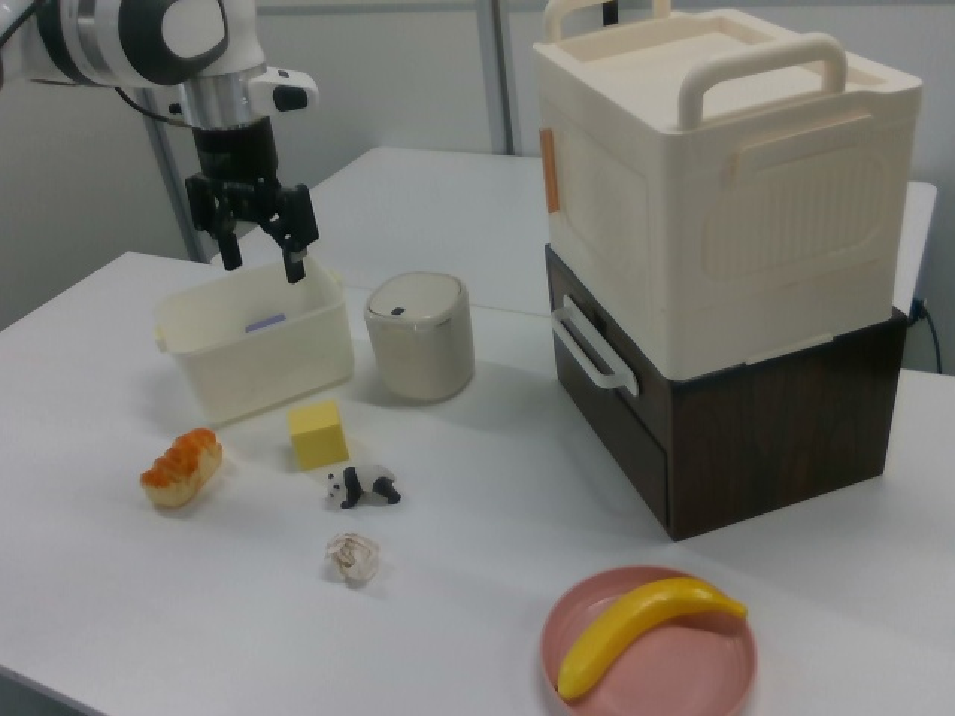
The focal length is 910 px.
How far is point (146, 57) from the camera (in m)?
0.730
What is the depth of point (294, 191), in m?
0.888
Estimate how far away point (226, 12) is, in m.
0.799
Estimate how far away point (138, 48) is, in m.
0.723
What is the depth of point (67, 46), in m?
0.743
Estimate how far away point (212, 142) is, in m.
0.860
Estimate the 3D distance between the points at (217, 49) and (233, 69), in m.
0.041
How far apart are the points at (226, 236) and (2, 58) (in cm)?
28.4
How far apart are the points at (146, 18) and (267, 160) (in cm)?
19.4
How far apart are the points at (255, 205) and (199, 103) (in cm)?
11.4
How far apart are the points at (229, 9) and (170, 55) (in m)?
0.093
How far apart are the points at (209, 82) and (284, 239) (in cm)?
16.6
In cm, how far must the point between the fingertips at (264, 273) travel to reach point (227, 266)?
4.4
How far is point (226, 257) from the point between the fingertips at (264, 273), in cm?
4.6
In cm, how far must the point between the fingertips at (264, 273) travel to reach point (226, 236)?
5.7
